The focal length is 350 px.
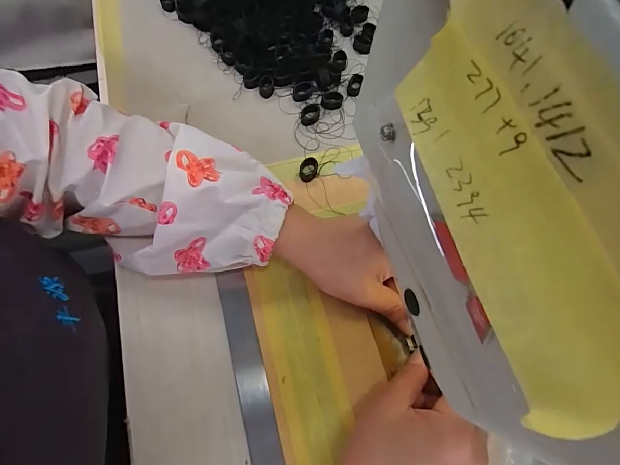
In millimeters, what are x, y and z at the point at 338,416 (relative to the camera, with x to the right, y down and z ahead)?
(20, 129, 244)

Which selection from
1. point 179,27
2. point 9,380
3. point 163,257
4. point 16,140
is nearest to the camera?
point 9,380

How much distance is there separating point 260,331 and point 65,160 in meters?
0.18

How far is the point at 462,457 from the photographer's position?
0.18 m

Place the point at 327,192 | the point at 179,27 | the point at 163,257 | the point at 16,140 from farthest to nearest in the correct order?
1. the point at 179,27
2. the point at 327,192
3. the point at 163,257
4. the point at 16,140

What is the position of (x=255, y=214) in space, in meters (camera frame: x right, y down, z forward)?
(-0.037, -0.012, 0.235)

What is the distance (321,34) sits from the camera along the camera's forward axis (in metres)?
0.37

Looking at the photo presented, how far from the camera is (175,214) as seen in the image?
22.5cm

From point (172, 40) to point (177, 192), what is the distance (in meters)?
0.23

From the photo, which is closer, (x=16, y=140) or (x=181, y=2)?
(x=16, y=140)

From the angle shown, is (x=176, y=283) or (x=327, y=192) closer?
(x=176, y=283)

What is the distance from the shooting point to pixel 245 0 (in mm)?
364

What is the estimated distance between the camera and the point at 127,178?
246 mm

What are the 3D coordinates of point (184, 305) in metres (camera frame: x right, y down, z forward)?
(-0.100, 0.058, 0.275)

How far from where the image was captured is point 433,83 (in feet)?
0.27

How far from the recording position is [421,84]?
3.33 inches

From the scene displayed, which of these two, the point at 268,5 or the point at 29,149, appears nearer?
the point at 29,149

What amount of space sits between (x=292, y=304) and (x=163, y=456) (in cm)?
13.2

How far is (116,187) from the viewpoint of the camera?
24.7 centimetres

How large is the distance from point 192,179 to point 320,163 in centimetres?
13.1

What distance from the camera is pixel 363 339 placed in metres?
0.27

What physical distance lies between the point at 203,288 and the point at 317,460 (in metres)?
0.15

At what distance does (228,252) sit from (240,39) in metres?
0.24
